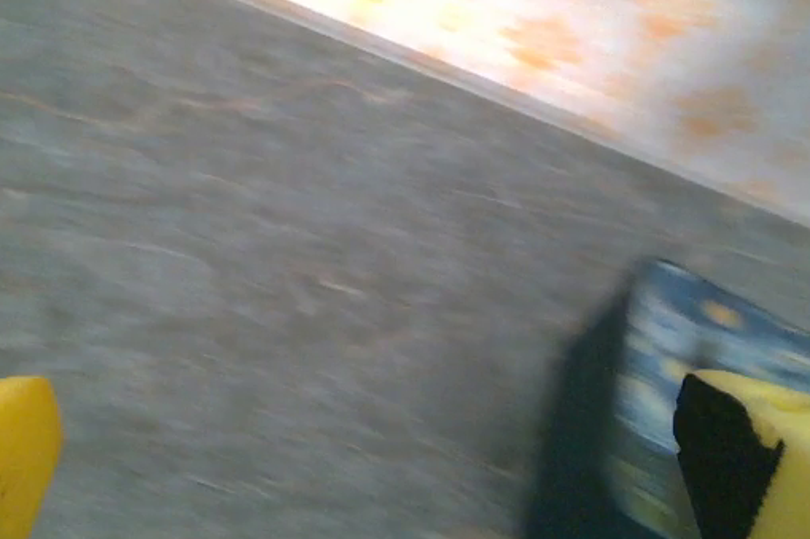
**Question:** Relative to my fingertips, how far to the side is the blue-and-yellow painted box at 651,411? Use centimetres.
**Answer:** right: 10.6 cm

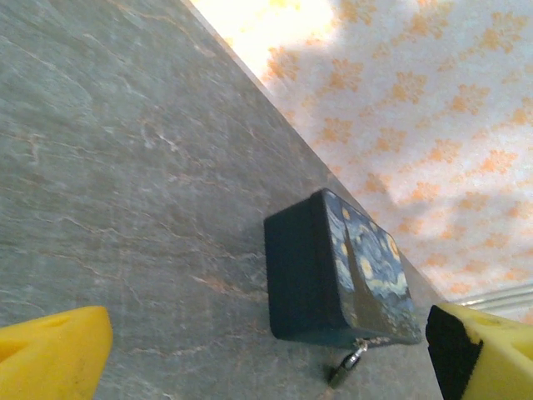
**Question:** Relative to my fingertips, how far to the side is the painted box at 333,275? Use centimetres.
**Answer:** right: 5.3 cm

